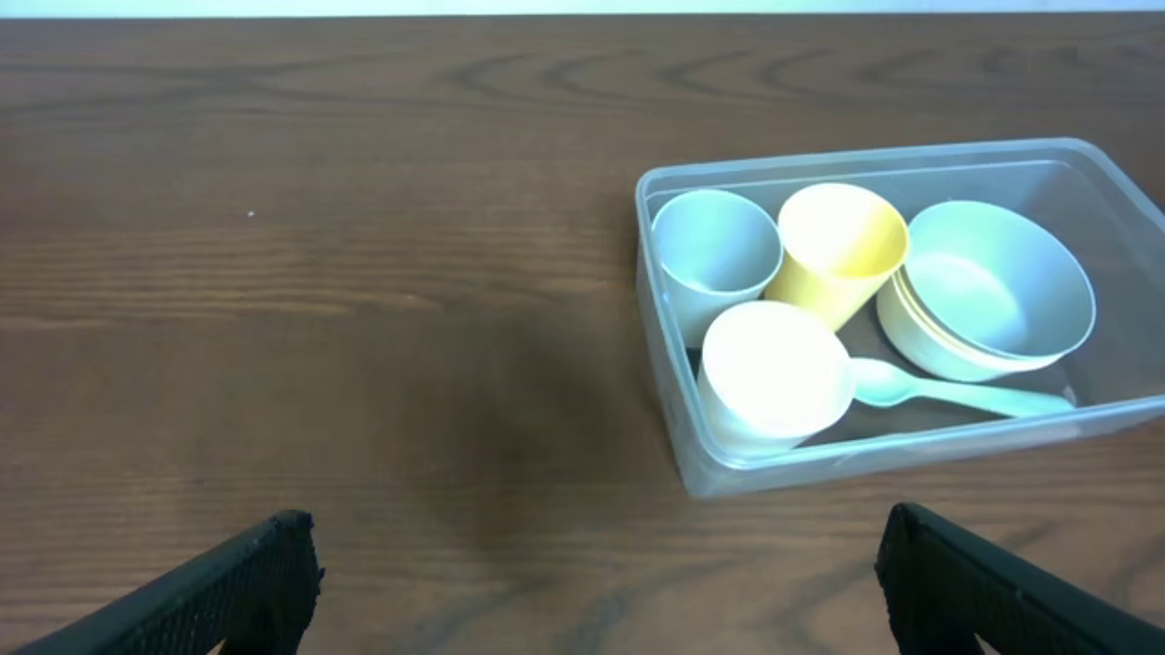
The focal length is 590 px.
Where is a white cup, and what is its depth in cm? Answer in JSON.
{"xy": [774, 384], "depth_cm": 29.3}
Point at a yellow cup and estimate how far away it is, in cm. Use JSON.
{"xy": [843, 228], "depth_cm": 37.4}
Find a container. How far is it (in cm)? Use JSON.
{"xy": [1049, 179], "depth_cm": 39.5}
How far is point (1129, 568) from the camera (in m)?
0.344
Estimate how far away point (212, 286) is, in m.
0.410
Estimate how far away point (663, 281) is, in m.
0.313
